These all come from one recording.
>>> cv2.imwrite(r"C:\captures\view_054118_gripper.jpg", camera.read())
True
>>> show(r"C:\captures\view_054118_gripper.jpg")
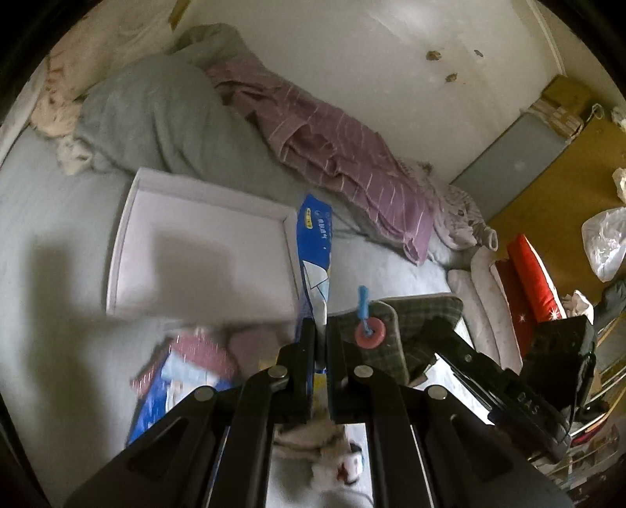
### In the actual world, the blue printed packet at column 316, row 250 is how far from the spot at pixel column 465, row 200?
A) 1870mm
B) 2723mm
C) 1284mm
C) 1284mm

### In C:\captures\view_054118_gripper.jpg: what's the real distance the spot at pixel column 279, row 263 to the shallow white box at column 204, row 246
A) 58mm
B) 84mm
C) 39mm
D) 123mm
D) 123mm

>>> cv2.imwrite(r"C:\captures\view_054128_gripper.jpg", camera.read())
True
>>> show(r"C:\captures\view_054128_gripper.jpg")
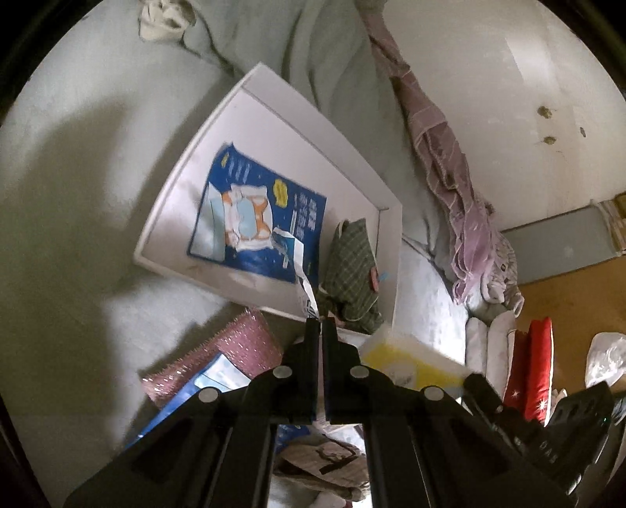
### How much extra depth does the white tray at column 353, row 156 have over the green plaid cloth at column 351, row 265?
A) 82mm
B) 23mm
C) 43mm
C) 43mm

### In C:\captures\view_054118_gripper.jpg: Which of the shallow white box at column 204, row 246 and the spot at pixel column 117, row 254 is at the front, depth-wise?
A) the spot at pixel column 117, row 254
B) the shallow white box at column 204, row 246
A) the spot at pixel column 117, row 254

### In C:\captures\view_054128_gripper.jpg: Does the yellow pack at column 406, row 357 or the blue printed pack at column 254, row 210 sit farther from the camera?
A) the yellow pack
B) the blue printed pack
B) the blue printed pack

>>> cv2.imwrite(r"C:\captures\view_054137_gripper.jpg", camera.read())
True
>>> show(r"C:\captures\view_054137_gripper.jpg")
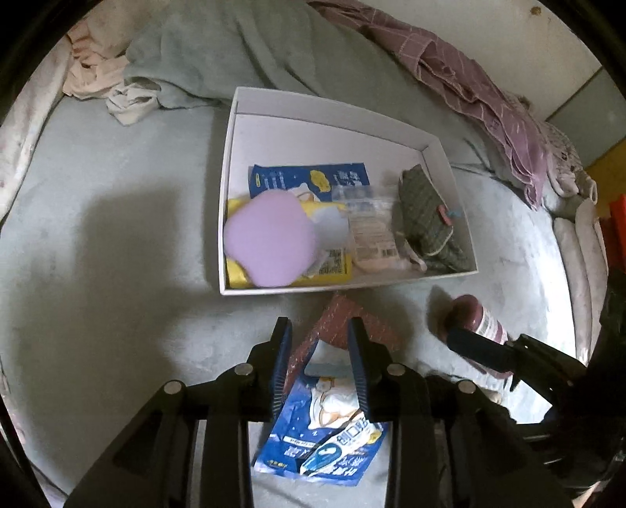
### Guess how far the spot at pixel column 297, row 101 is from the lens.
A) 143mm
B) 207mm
B) 207mm

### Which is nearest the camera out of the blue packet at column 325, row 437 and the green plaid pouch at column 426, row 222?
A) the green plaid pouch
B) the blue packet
B) the blue packet

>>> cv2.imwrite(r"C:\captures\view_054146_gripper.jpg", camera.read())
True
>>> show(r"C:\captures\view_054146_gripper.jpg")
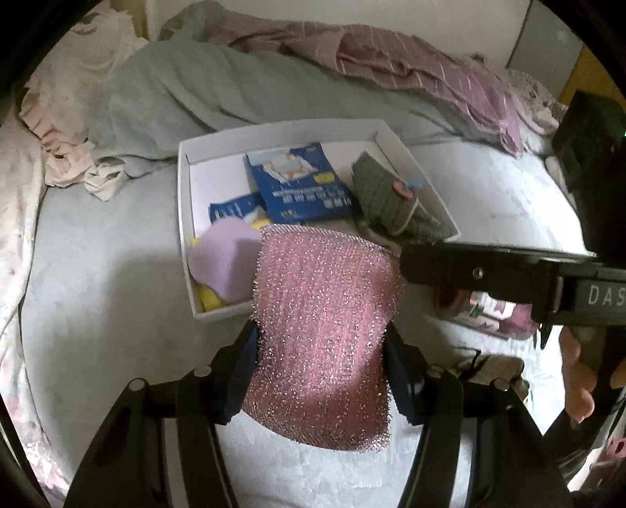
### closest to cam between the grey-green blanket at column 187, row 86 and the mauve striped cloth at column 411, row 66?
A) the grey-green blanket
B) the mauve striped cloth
A) the grey-green blanket

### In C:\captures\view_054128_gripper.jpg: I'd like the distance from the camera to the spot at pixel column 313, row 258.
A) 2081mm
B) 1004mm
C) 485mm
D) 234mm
D) 234mm

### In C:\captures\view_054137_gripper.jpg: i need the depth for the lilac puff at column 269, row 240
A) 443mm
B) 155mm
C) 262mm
B) 155mm

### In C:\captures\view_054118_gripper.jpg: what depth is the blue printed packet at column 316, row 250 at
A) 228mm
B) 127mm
B) 127mm

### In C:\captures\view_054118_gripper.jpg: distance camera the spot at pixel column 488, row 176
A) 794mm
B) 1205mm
B) 1205mm

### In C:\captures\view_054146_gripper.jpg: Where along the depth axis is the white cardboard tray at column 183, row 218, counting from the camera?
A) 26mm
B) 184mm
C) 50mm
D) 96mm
B) 184mm

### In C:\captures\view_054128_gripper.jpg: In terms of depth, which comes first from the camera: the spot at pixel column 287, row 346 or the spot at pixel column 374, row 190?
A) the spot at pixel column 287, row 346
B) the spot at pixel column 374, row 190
A) the spot at pixel column 287, row 346

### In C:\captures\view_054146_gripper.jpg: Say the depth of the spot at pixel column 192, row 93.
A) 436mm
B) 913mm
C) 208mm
C) 208mm

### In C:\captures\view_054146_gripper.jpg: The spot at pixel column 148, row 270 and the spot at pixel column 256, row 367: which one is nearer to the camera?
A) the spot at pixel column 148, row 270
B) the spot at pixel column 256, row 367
B) the spot at pixel column 256, row 367

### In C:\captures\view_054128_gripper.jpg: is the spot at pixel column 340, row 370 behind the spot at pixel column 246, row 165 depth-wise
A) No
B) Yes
A) No

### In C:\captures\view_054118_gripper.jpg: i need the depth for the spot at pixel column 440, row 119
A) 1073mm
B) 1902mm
A) 1073mm

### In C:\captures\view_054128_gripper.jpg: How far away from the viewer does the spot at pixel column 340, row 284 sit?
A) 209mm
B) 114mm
A) 209mm

